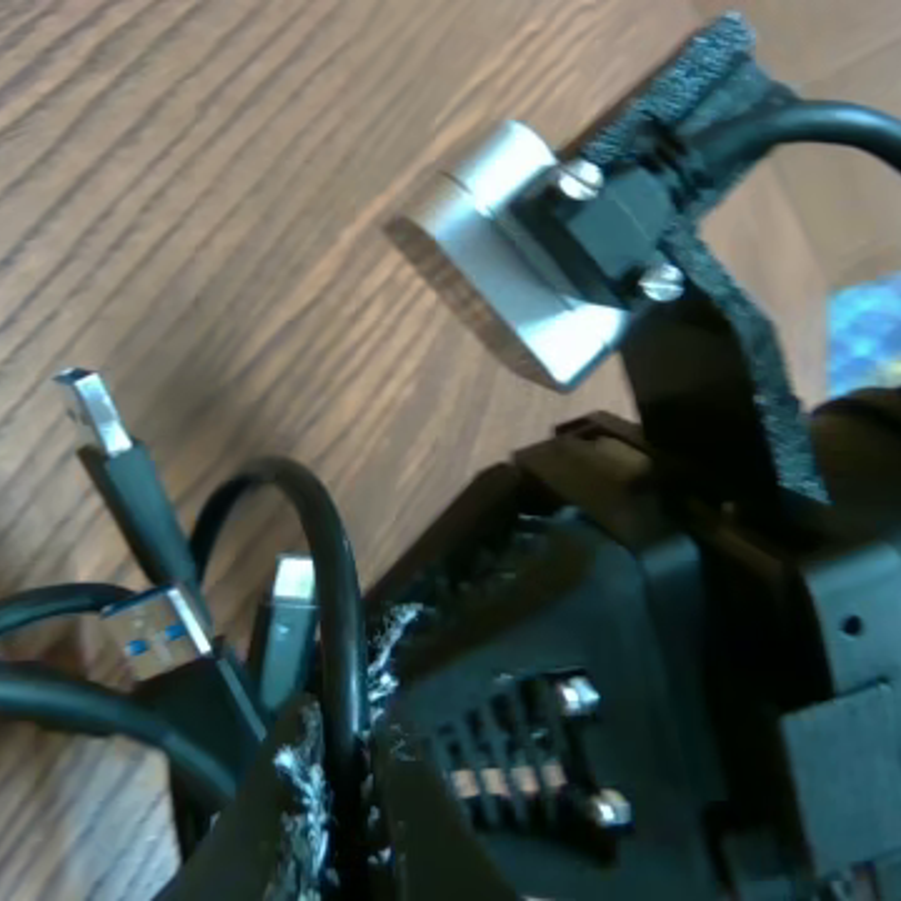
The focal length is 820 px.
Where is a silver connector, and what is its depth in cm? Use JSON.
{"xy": [151, 626], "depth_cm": 13.1}
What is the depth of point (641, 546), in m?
0.12
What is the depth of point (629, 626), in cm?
12.1
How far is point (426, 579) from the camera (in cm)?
15.5
